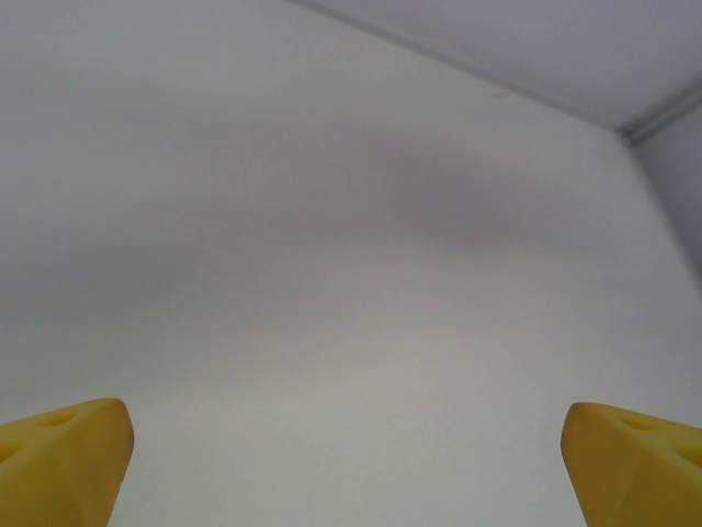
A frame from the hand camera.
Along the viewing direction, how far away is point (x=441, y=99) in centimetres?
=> 48.7 centimetres
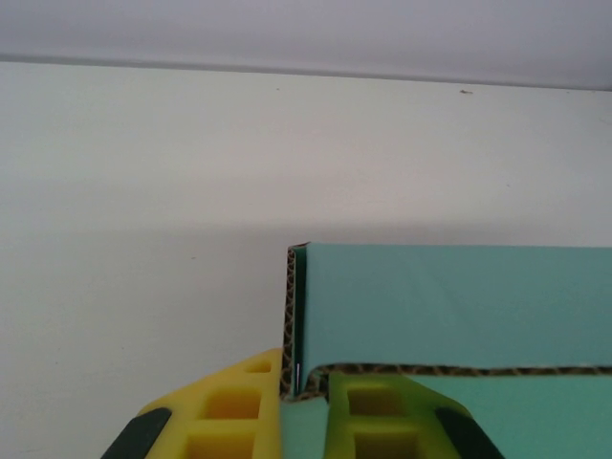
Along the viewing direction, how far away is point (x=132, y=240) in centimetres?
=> 27.5 centimetres
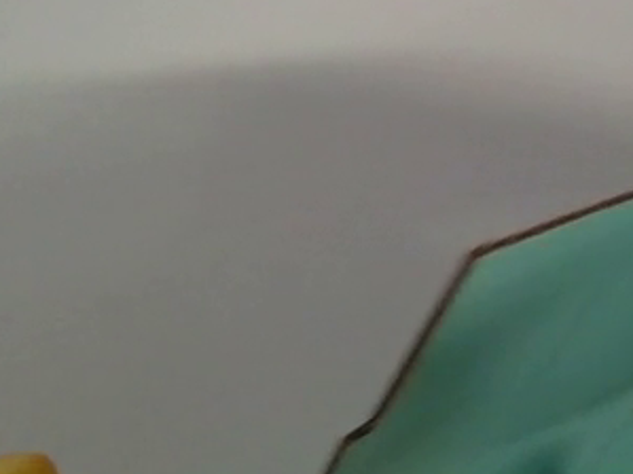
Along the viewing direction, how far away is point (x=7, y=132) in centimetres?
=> 17.7 centimetres
